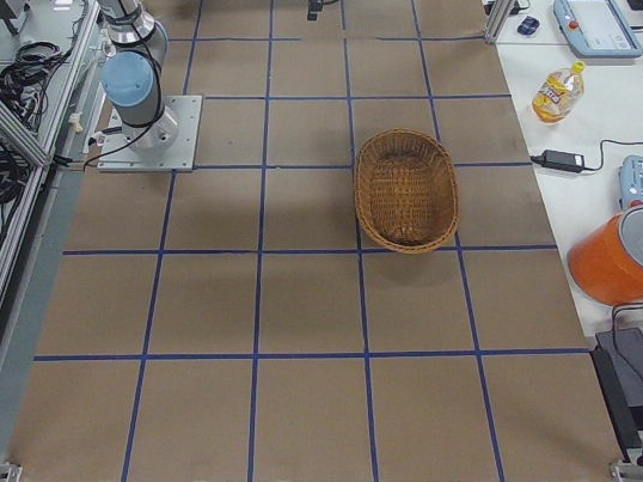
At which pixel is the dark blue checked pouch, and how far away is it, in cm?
(530, 24), 152.4 cm
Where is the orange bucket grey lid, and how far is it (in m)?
(636, 254), 0.917 m
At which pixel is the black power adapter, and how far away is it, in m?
(562, 160), 1.254 m
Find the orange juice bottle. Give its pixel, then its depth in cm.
(561, 92), 126.1 cm
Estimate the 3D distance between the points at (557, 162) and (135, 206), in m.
1.171
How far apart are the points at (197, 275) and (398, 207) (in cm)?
51.6
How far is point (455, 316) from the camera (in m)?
0.982
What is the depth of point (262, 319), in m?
0.983
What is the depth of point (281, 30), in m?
1.443
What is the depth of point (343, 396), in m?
0.907
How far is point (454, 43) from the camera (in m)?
1.404
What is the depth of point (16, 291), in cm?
183.8
